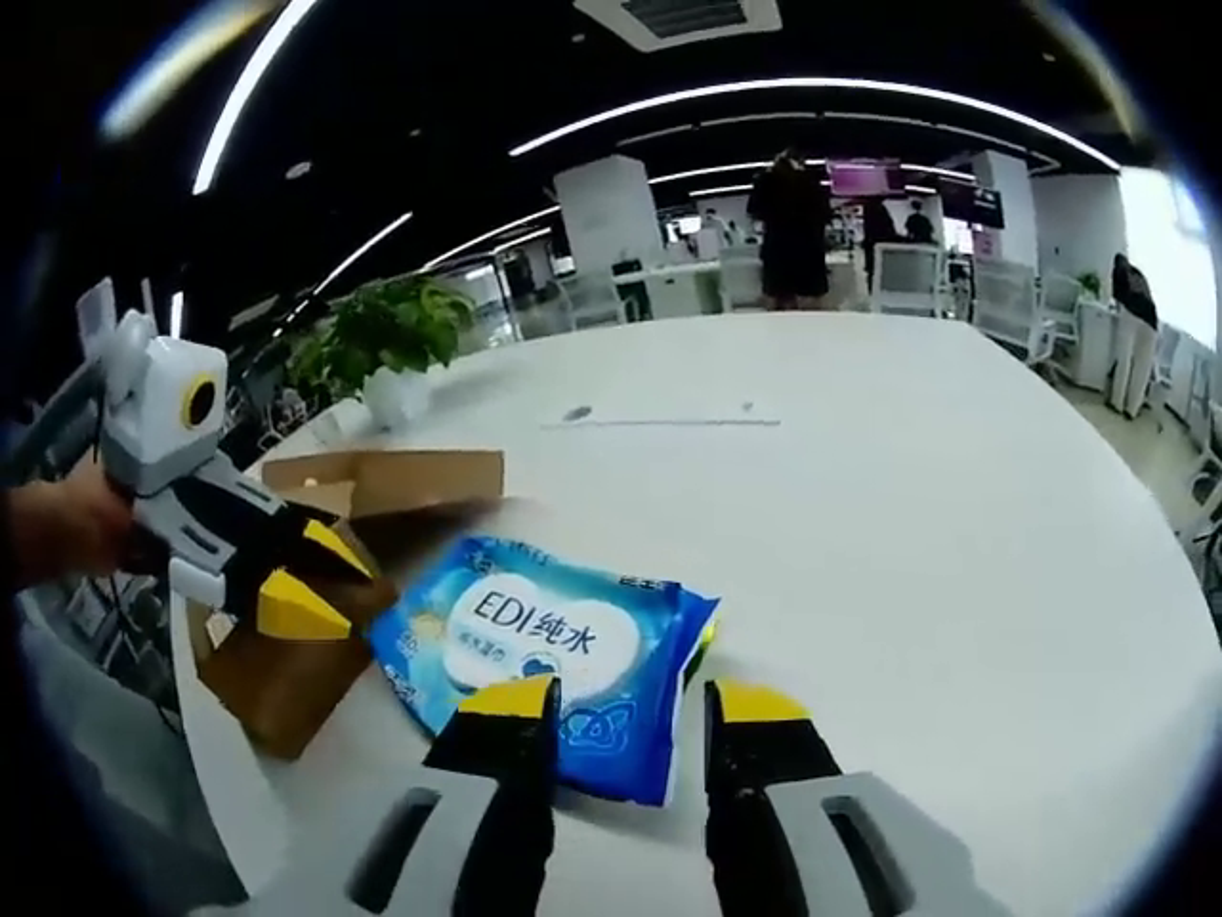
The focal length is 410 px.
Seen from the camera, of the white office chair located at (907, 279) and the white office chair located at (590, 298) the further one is the white office chair located at (590, 298).
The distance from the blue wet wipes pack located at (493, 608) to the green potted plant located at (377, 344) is 63.1cm.
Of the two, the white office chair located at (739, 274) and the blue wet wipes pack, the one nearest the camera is the blue wet wipes pack.
